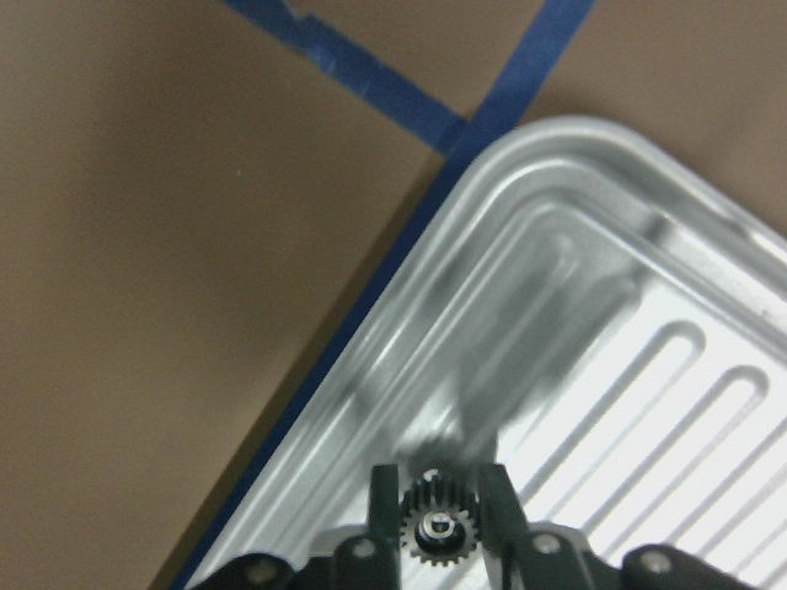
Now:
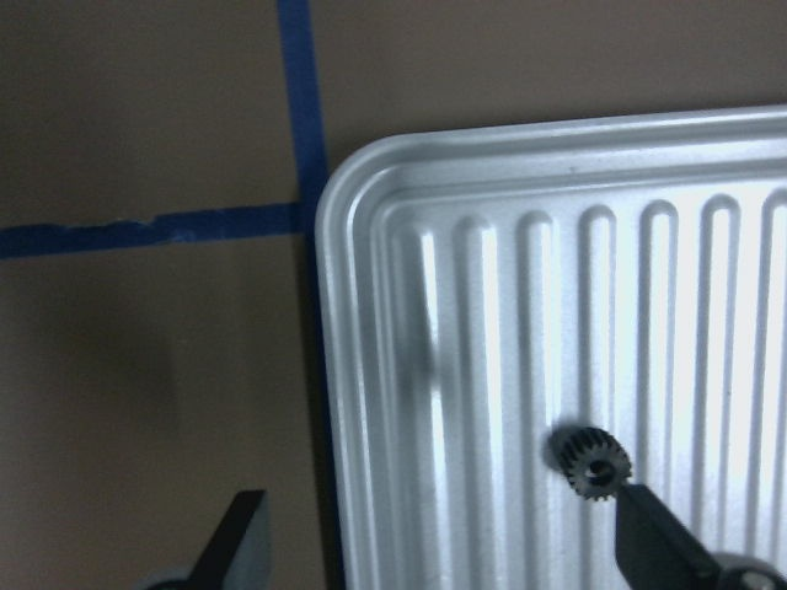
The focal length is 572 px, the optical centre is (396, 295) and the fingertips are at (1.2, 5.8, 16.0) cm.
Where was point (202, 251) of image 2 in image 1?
[328, 90]
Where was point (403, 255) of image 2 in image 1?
[529, 264]
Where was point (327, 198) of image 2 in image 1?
[508, 143]
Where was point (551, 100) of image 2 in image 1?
out of view
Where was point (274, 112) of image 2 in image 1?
[522, 4]
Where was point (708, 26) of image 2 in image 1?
out of view
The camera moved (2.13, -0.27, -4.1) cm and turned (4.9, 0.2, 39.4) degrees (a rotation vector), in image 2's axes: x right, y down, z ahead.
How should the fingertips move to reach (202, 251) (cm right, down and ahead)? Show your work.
Same point in image 1: (328, 90)
Lens distortion: small
With the camera's turn undone = (328, 90) rotated by (-4.9, -0.2, -39.4) degrees = (231, 228)
Disparity in x = 231 - 202 = 29 px
Pixels from centre = 231 - 396 = -165 px
Depth = (focal length * move right - pixels from centre * move ahead) / disparity = (572 * 2.13 - (-165) * (-4.1)) / 29 = (1218.36 - 676.5) / 29 = 541.86 / 29 = 18.7 cm
Right of the camera = (x - centre x) * depth / focal length = (202 - 396) * 18.7 / 572 = -6.3 cm
Down from the camera = (y - centre y) * depth / focal length = (251 - 295) * 18.7 / 572 = -1.4 cm
From the fingertips = (right, down, depth) - fingertips = (-6.3, -1.4, 18.7) - (1.2, 5.8, 16.0) = (-7.5, -7.2, 2.7) cm
Would the fingertips close on that exact spot? no
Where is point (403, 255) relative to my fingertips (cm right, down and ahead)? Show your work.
Same point in image 1: (529, 264)
Lens distortion: small
With the camera's turn undone = (529, 264) rotated by (-4.9, -0.2, -39.4) degrees = (493, 233)
Disparity in x = 493 - 403 = 90 px
Pixels from centre = 493 - 396 = 97 px
Depth = (focal length * move right - pixels from centre * move ahead) / disparity = (572 * 2.13 - 97 * (-4.1)) / 90 = (1218.36 - (-397.7)) / 90 = 1616.06 / 90 = 18.0 cm
Right of the camera = (x - centre x) * depth / focal length = (403 - 396) * 18.0 / 572 = 0.2 cm
Down from the camera = (y - centre y) * depth / focal length = (255 - 295) * 18.0 / 572 = -1.3 cm
From the fingertips = (right, down, depth) - fingertips = (0.2, -1.3, 18.0) - (1.2, 5.8, 16.0) = (-1.0, -7.1, 2.0) cm
Would the fingertips close on that exact spot? no
